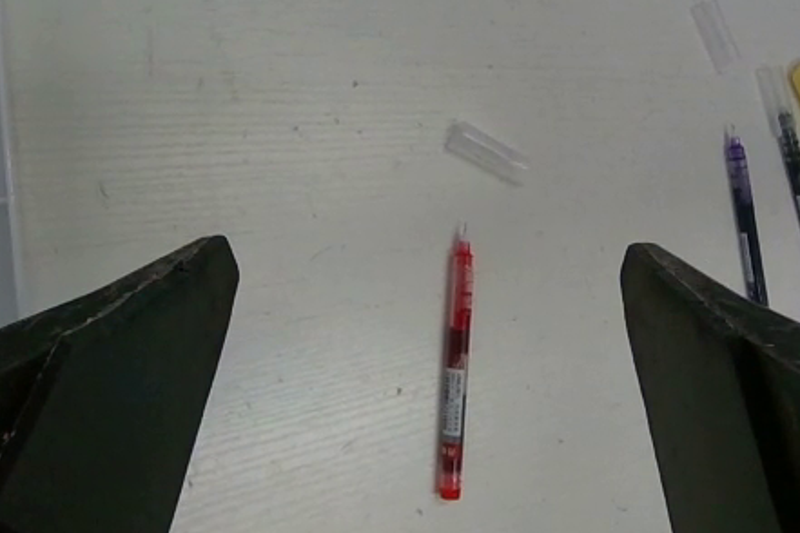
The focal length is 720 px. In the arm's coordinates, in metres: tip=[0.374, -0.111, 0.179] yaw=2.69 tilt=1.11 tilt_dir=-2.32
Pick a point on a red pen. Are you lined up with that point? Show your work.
Red pen: at (461, 252)
Spot straight below the gripper: (241, 267)
Offset right in the picture ≈ 0.099 m
Offset up in the picture ≈ 0.008 m
Picture right, in the arm's axes = (cos(yaw), sin(yaw)) = (cos(2.69), sin(2.69)) = (-0.900, 0.436)
Picture up, in the arm's axes = (-sin(yaw), cos(yaw)) = (-0.436, -0.900)
Move = offset right × picture right + offset up × picture up = 0.099 × (-0.900, 0.436) + 0.008 × (-0.436, -0.900) = (-0.093, 0.036) m
Target = tip + move = (0.374, -0.111) + (-0.093, 0.036) = (0.281, -0.075) m
Distance to move = √((-0.093)² + 0.036²) = 0.100 m
Lined up (within 0.02 m)? 0.100 ≥ 0.02, so no
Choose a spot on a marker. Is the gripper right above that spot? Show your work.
Marker: at (737, 156)
Spot straight below the gripper: (241, 267)
Offset right in the picture ≈ 0.286 m
Offset up in the picture ≈ 0.069 m
Picture right, in the arm's axes = (cos(yaw), sin(yaw)) = (cos(2.69), sin(2.69)) = (-0.900, 0.436)
Picture up, in the arm's axes = (-sin(yaw), cos(yaw)) = (-0.436, -0.900)
Move = offset right × picture right + offset up × picture up = 0.286 × (-0.900, 0.436) + 0.069 × (-0.436, -0.900) = (-0.287, 0.063) m
Target = tip + move = (0.374, -0.111) + (-0.287, 0.063) = (0.087, -0.048) m
Distance to move = √((-0.287)² + 0.063²) = 0.294 m
Lined up (within 0.02 m)? 0.294 ≥ 0.02, so no
